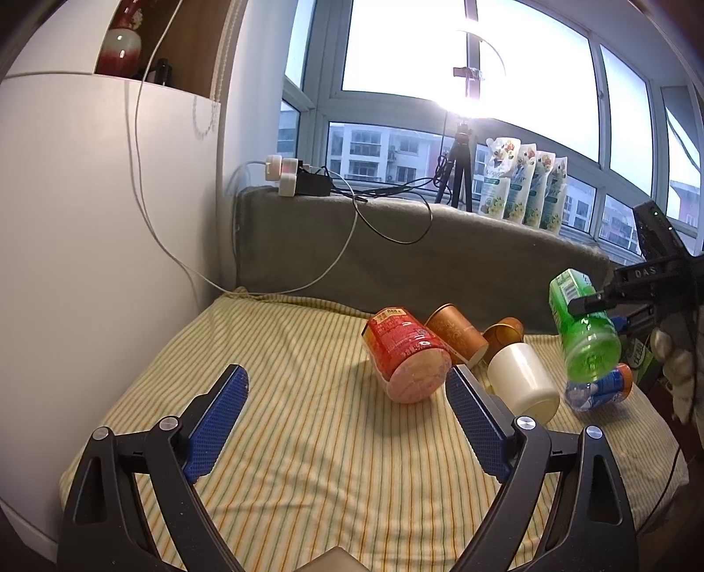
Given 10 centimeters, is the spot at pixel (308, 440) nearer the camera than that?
Nope.
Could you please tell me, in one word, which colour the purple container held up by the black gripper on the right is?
Green.
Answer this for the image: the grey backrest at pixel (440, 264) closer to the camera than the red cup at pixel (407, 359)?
Nope.
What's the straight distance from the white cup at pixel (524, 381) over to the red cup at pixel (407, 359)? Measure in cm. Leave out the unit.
13.6
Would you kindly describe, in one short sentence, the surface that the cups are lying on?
They are lying on a flat surface covered with a striped cloth.
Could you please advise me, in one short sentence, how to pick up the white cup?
Please grip it gently around its sides, taking care not to knock the items lying beside it.
